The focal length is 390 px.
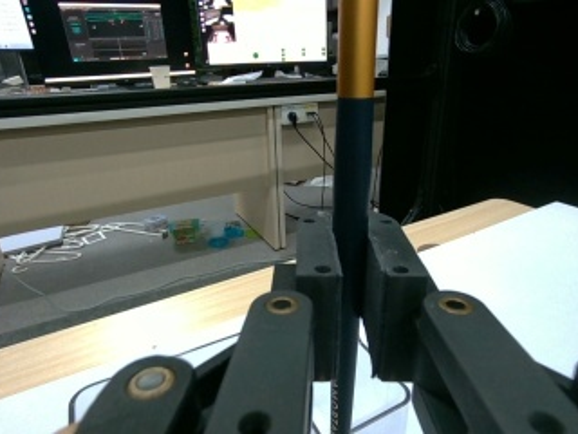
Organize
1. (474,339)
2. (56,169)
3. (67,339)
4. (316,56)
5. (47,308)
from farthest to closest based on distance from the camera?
1. (316,56)
2. (47,308)
3. (56,169)
4. (67,339)
5. (474,339)

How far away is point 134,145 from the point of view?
4.832 ft

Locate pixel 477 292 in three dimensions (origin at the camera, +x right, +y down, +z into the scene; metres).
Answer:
(0.189, 0.075, 0.380)

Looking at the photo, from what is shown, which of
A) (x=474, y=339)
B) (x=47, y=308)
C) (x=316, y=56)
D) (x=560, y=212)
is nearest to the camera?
(x=474, y=339)

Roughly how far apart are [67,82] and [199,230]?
881 millimetres

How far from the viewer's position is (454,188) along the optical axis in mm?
1464

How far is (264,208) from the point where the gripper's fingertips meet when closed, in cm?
180.1

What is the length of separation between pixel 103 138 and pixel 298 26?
1.047 meters

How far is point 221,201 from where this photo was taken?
2484mm

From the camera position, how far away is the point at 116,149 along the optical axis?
1.452 m

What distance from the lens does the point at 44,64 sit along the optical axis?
166.1cm

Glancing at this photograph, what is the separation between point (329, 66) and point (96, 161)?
119.1 centimetres

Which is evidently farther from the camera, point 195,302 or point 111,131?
point 111,131

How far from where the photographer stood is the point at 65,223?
1484mm

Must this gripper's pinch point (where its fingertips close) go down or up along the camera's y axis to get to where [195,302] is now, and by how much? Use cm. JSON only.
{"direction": "down", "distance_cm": 8.3}

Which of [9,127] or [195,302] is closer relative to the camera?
[195,302]

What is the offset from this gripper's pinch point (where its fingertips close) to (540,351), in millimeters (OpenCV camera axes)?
(186, 101, 189)

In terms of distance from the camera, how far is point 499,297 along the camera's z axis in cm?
37.0

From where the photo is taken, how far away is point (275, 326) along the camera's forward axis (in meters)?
0.065

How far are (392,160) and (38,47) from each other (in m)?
1.491

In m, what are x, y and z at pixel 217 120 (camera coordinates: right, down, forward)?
(-0.277, -0.379, 1.557)

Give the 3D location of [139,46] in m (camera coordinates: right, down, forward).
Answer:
(-0.638, -0.734, 1.718)

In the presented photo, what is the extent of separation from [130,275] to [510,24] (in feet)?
5.748

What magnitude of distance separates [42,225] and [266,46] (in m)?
1.212

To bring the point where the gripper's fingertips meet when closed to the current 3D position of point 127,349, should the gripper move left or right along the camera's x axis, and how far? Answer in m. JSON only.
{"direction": "left", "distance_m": 0.161}

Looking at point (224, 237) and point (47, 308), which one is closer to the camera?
point (47, 308)

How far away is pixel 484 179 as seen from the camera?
4.352 feet
